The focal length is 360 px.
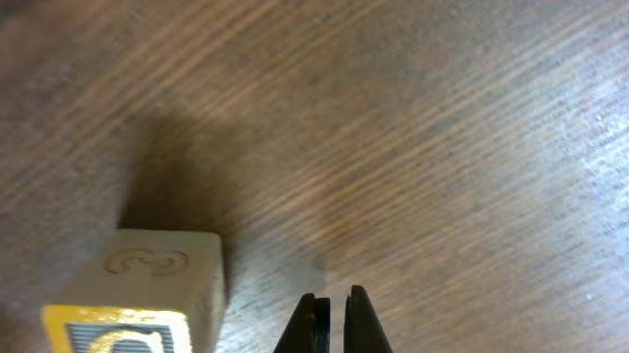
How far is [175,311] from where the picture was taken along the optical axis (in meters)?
0.072

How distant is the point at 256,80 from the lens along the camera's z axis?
0.083 metres

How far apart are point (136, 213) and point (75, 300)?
0.028m

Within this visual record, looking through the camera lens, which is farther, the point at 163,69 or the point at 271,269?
the point at 271,269

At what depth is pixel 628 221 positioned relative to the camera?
96 millimetres

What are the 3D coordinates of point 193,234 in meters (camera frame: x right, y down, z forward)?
(-0.033, 0.016, 0.098)

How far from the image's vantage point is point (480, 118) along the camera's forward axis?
0.282ft

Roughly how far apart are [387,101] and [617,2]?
0.173ft

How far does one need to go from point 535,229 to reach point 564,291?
0.086 feet

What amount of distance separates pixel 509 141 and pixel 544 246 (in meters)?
0.035

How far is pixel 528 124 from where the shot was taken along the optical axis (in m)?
0.086

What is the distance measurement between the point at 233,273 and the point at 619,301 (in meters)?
0.118

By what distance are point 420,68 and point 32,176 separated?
10.0 centimetres

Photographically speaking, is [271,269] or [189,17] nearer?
[189,17]

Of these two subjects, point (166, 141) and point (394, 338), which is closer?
point (166, 141)

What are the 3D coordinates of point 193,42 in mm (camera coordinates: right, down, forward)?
(-27, -30, 81)

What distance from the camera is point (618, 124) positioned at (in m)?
0.086

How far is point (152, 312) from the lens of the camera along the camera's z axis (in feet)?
0.238

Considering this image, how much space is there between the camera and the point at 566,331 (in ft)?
0.366

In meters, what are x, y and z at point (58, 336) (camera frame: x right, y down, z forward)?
(-0.053, 0.033, 0.075)

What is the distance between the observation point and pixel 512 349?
0.376ft
